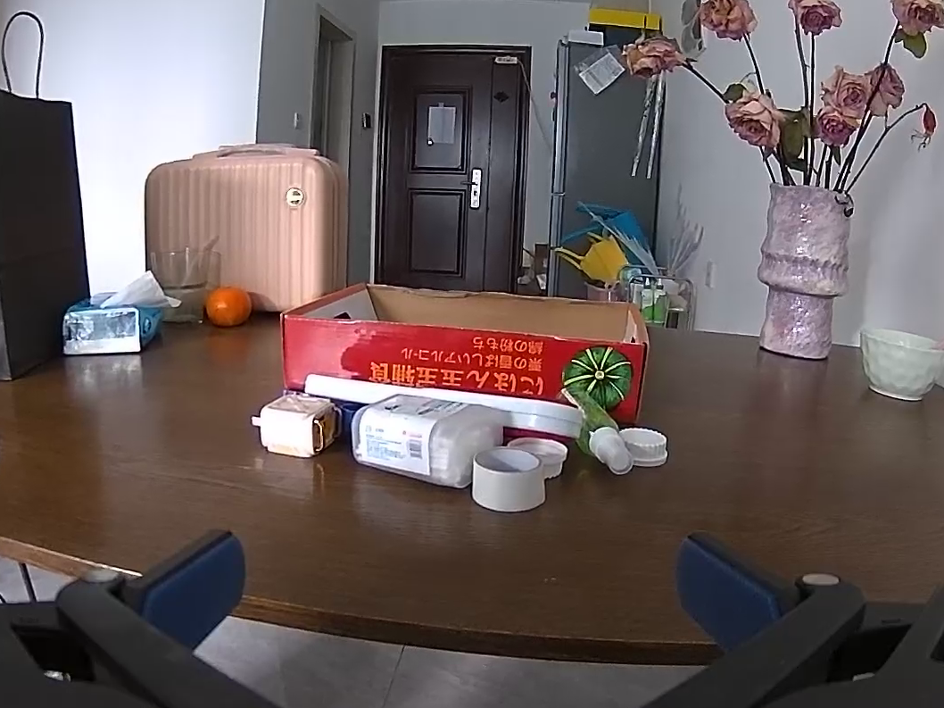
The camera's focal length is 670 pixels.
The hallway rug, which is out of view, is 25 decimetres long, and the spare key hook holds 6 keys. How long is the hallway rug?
25 decimetres
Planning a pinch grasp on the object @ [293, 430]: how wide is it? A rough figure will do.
About 0.06 meters.
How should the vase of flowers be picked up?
Upright, held firmly around its body
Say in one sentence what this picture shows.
A wooden table in a home holds an open box, a few small items, a suitcase and a vase of flowers, with gripper jaws in the foreground.
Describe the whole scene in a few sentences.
A dark wooden table has an open red box in the middle, with small containers, a roll of tape and a tube lying in front of it. A pink suitcase, a tissue pack and an orange fruit sit to the left, and a vase of roses and a pale bowl-shaped cup are on the right. Behind the table are a dark door and a tall grey fridge.
